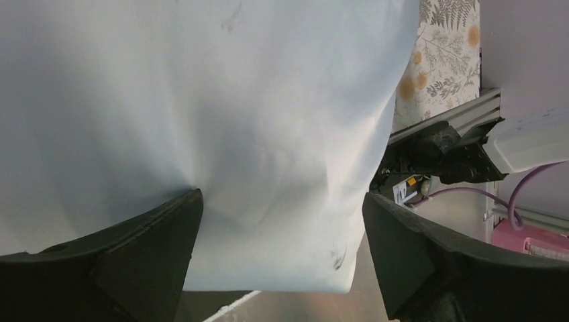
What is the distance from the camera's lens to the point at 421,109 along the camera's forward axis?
509mm

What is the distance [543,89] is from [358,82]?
0.632 m

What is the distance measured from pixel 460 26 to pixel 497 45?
0.154 metres

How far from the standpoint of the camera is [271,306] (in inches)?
16.04

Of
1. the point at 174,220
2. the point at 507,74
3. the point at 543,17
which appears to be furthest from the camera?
the point at 507,74

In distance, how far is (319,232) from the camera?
7.64 inches

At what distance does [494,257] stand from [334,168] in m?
0.122

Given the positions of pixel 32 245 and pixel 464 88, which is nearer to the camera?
pixel 32 245

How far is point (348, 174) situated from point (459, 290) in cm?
12.7

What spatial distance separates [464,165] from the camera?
392 mm

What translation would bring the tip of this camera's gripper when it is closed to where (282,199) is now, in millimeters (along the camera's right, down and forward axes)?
(0, 3, 28)

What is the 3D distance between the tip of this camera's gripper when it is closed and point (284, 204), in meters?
0.030

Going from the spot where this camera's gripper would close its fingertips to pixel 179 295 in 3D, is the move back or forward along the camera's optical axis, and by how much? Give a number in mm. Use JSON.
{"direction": "back", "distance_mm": 28}

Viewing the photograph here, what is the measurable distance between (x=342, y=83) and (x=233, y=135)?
2.92 inches

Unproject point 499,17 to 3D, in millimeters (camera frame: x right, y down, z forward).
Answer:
(441, -303, 589)

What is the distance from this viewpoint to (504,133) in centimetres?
34.2

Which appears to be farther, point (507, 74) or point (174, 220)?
point (507, 74)

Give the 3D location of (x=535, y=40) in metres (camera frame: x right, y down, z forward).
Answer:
(0.489, -0.243, 0.561)

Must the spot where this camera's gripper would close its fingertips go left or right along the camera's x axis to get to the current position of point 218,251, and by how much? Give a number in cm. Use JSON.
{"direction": "left", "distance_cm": 3.8}

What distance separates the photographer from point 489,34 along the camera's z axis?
61.4cm

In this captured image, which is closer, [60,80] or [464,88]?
[60,80]

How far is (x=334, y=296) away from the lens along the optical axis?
46.5cm

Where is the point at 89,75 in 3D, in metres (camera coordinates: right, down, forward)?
(-0.084, -0.038, 0.122)

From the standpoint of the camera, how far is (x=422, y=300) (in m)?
0.086

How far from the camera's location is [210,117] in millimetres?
147

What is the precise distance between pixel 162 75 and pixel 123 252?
0.282ft

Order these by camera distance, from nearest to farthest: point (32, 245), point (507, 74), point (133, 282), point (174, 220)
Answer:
point (133, 282) < point (174, 220) < point (32, 245) < point (507, 74)
